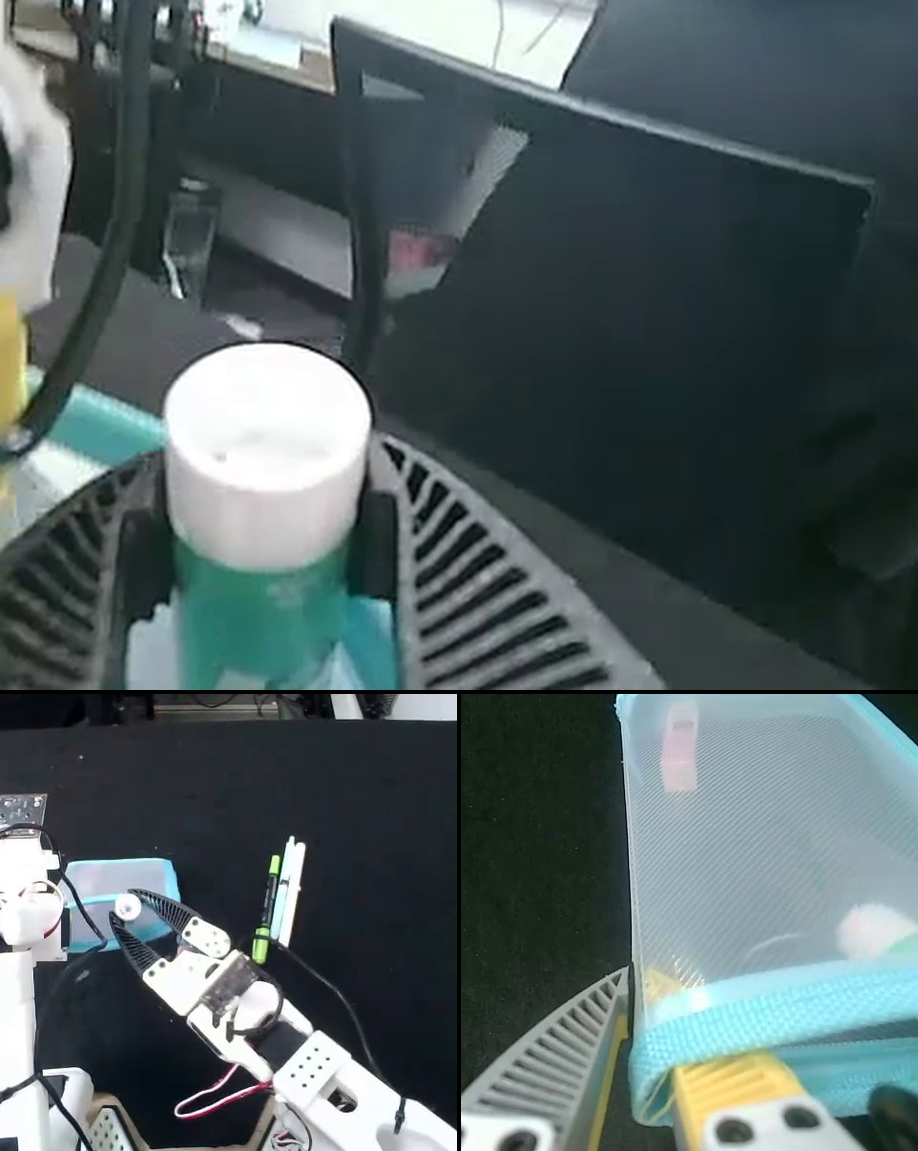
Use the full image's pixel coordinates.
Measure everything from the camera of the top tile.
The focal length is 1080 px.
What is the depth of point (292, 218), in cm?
231.3
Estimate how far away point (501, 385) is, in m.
0.772
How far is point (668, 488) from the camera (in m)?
0.712
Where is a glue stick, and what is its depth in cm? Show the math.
Location: (263, 586)
Edge pixels: (177, 574), (344, 574)
Apparent size = 344 − 177 = 167 px
True size ≈ 1.9 cm
Depth = focal length × true size / apparent size = 1080 × 1.9 / 167 = 12.3 cm
